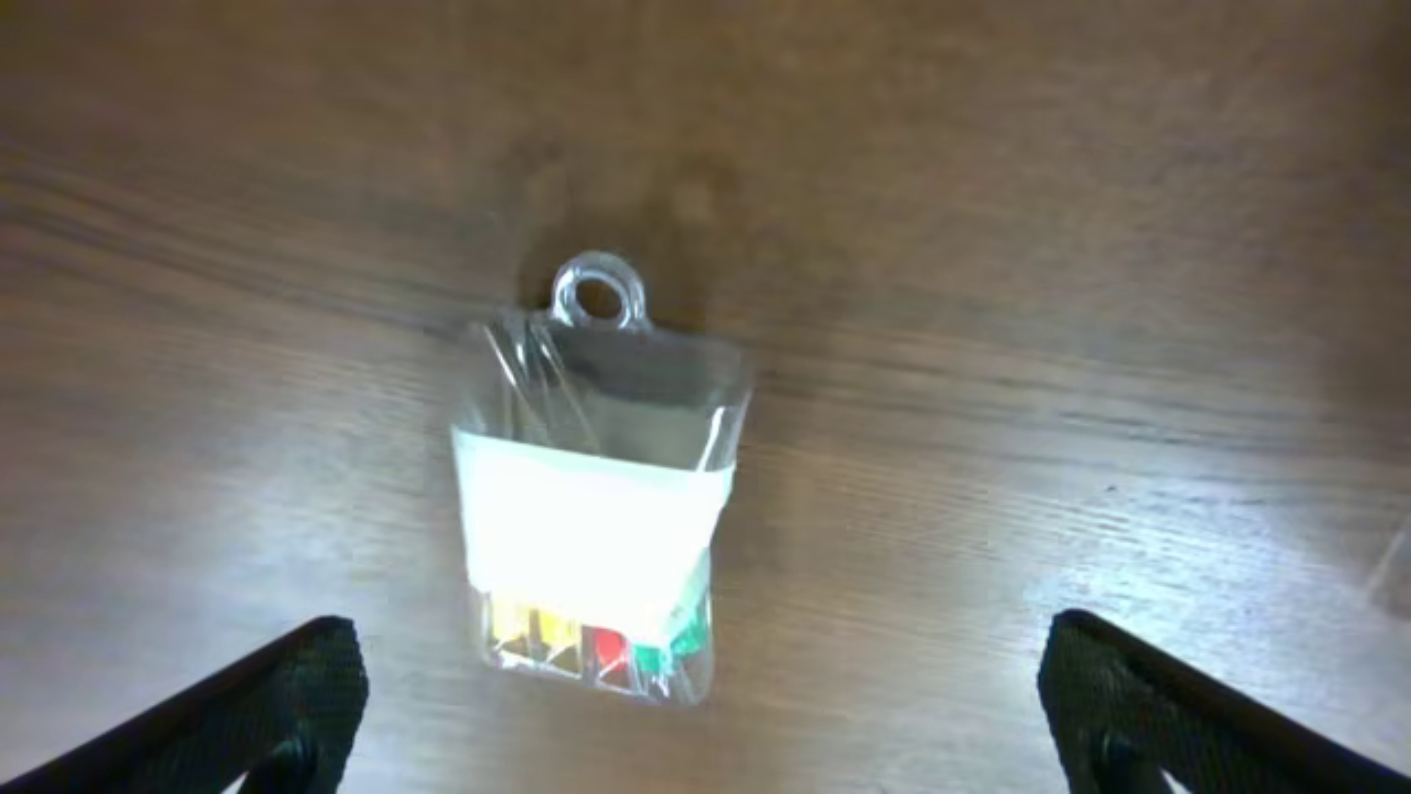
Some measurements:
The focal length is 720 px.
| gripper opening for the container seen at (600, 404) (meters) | 0.06 |
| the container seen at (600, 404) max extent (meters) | 0.12 |
